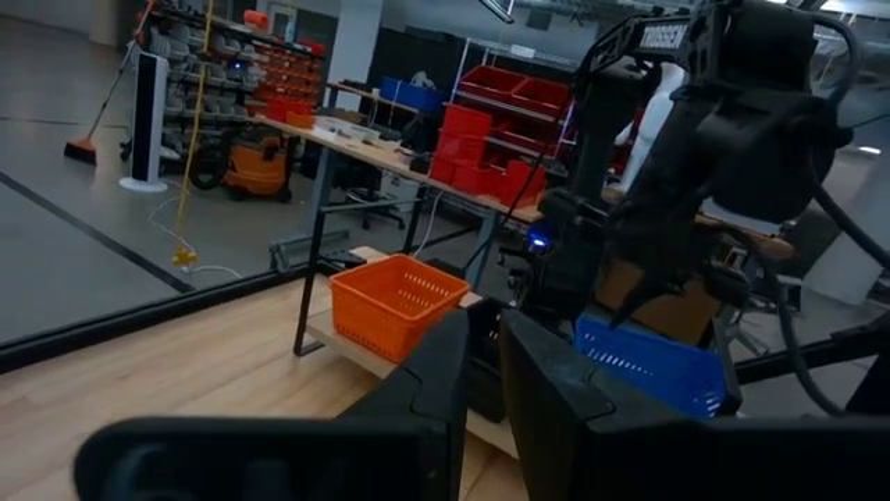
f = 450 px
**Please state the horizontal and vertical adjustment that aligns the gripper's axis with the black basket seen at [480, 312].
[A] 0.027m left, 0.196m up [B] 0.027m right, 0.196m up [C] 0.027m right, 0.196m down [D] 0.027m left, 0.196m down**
[C] 0.027m right, 0.196m down

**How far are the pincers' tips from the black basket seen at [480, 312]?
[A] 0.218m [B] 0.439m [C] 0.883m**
[B] 0.439m

